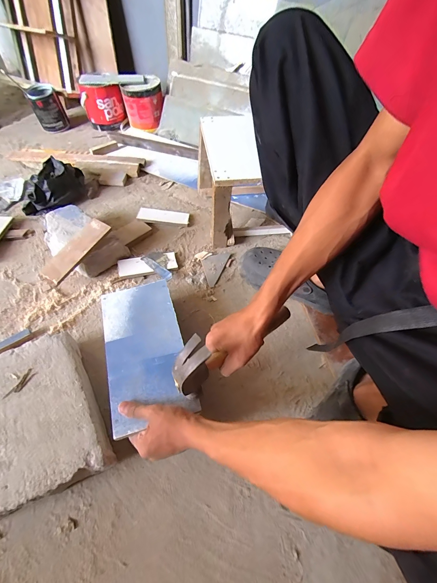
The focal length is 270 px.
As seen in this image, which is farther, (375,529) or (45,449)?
(45,449)

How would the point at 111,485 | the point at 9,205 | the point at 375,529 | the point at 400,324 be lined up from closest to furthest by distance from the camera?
the point at 375,529
the point at 400,324
the point at 111,485
the point at 9,205

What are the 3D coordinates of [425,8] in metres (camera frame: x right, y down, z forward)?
(0.166, -0.227, 0.213)

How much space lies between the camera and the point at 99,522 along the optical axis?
398 mm

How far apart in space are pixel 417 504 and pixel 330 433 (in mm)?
74

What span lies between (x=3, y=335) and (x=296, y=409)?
619mm

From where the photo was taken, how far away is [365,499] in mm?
181

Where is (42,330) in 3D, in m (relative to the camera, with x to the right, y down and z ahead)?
(-0.377, 0.083, 0.569)

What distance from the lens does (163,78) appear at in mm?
1727

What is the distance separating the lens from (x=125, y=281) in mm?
649

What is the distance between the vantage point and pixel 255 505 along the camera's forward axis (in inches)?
16.54

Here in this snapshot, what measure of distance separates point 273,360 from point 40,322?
511 mm

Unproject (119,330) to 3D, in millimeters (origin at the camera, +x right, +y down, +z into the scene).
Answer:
(-186, 73, 496)

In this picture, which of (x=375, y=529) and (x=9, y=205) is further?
(x=9, y=205)

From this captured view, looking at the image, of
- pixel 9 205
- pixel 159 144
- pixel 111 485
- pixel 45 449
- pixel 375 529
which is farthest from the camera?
pixel 159 144

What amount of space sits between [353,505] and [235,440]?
13.9 centimetres

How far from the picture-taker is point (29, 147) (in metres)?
0.98

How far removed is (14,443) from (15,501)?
7.2cm

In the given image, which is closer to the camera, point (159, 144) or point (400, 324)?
point (400, 324)

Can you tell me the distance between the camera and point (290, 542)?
0.40 m

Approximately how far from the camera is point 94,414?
0.42 meters

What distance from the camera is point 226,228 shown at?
69.0 centimetres

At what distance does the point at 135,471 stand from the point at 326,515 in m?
0.35
